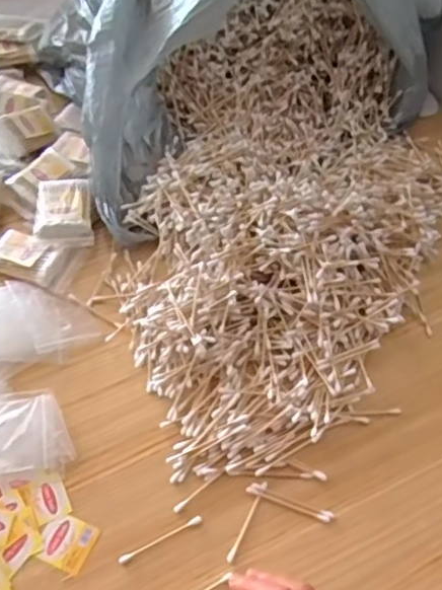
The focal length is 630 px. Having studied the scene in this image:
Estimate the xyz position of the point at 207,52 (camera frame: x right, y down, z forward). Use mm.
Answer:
(-17, -297, 780)

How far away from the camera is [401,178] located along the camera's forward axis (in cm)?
68.1

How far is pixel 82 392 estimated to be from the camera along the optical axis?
1.831ft

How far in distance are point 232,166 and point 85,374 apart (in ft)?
0.89

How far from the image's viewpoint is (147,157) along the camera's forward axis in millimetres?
677

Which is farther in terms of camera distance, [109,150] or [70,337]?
[109,150]

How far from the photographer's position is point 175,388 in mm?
546

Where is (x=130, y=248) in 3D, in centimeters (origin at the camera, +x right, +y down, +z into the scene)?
(-9.4, -4.7, 65.0)

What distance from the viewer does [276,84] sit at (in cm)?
77.8

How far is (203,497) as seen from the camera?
19.43 inches

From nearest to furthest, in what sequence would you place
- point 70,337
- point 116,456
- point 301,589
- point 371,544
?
point 301,589 < point 371,544 < point 116,456 < point 70,337

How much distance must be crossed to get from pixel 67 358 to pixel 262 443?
197 millimetres

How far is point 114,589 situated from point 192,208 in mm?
350

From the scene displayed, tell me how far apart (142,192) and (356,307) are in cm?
25.9

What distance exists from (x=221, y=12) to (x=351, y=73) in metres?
0.18

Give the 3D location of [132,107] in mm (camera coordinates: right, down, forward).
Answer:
(-95, -200, 681)

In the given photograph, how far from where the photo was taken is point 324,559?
0.47 meters

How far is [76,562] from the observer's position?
46.5 centimetres

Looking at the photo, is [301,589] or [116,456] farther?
[116,456]

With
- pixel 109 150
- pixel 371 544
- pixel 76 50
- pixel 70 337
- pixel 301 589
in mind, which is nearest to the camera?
pixel 301 589

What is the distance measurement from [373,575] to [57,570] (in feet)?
0.78

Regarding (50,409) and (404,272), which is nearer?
(50,409)

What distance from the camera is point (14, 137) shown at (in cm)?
73.0
